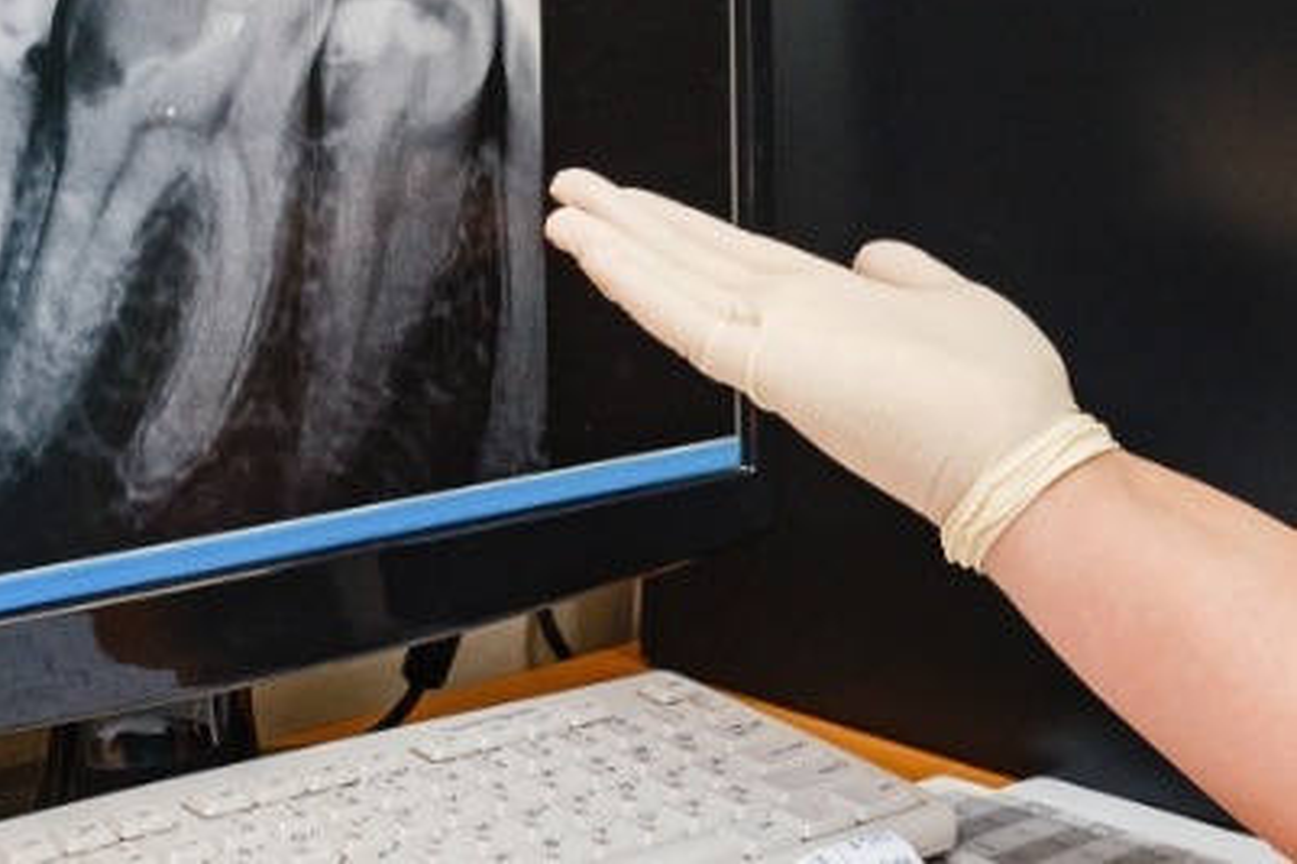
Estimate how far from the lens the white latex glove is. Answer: 125cm
